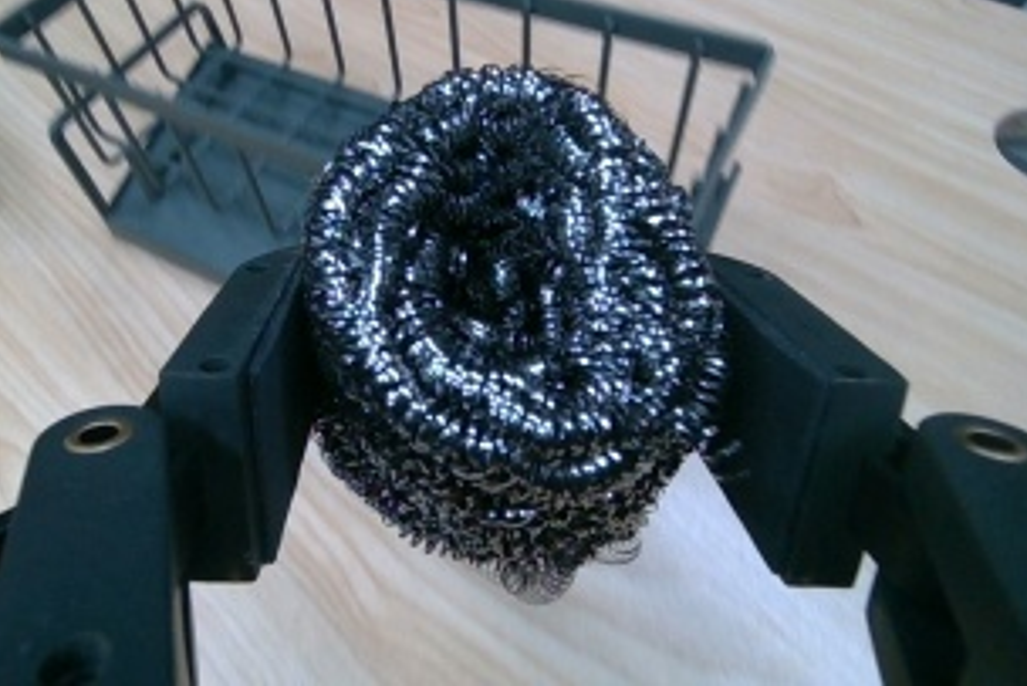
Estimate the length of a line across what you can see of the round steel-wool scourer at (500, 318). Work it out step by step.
Physical span: about 5.3 cm
Edges: (338, 156), (663, 481)
Apparent span = sqrt((663 - 338)^2 + (481 - 156)^2) = 460 px
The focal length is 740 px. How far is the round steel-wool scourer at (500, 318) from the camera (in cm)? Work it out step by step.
Distance from the camera = focal length * physical span / apparent span = 740 * 5.3 / 460 = 8.5 cm
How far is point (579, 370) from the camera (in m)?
0.080
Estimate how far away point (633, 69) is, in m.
0.357
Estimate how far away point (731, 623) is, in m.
0.210
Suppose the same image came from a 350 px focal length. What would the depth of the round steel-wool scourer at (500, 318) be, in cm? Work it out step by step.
Distance from the camera = focal length * physical span / apparent span = 350 * 5.3 / 460 = 4.0 cm
